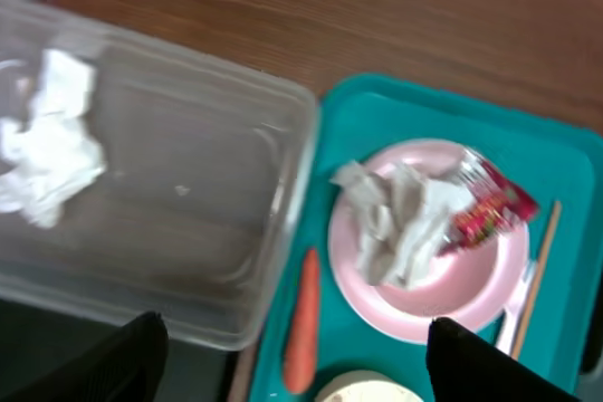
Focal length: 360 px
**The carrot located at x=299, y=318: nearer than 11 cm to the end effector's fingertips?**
no

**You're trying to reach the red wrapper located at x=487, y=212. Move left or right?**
right

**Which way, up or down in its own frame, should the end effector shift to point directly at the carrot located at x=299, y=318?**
down

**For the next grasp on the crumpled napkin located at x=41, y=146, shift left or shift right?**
left

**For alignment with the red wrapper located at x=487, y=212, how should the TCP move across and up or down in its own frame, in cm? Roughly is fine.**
right 14 / down 5

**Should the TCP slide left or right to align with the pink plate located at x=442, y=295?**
right

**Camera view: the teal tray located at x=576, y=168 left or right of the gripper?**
right

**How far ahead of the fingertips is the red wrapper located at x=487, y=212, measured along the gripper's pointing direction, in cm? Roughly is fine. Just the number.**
17

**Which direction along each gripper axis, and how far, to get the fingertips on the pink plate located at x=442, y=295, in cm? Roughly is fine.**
right 13 / down 15 / forward 19

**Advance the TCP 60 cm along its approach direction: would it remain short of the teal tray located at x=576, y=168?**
no

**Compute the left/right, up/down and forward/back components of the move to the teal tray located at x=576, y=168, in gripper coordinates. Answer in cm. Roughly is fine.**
right 28 / down 5 / forward 27

